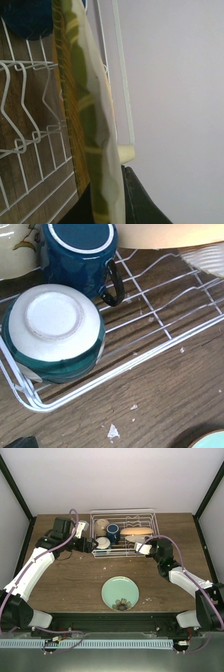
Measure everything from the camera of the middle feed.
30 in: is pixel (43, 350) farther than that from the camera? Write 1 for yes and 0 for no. 0
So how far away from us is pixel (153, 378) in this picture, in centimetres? 36.6 cm
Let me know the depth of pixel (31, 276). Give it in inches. 14.9 in
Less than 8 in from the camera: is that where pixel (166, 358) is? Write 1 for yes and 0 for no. 0
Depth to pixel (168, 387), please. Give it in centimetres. 36.7 cm
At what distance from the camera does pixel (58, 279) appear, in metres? 0.327 m
